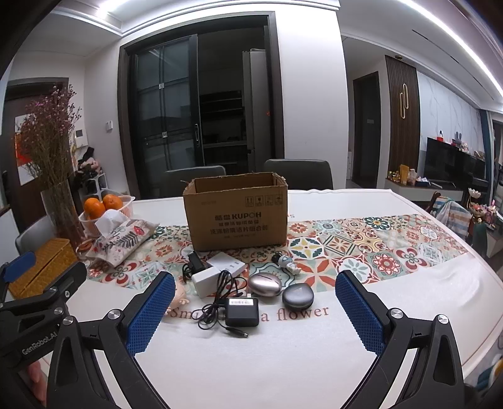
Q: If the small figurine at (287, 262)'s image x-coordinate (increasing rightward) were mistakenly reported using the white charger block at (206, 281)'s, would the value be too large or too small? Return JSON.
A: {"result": "too small"}
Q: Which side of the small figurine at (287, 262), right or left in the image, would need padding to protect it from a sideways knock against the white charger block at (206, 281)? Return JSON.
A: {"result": "left"}
